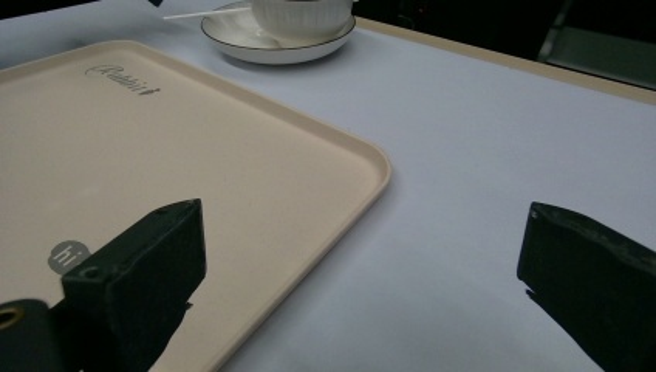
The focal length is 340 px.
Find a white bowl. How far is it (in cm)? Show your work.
Position in the image: (294, 19)
Edges: (257, 20), (348, 20)
Size in pixels = 348 - 257 = 91 px
Physical size ≈ 10.1 cm
Depth = focal length * physical size / size in pixels = 340 * 10.1 / 91 = 37.7 cm
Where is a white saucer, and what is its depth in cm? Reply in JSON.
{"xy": [231, 27], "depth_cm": 41.1}
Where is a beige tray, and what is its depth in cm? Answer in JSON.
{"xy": [133, 135], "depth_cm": 27.3}
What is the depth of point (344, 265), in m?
0.19
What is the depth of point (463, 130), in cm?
28.2
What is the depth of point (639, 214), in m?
0.22
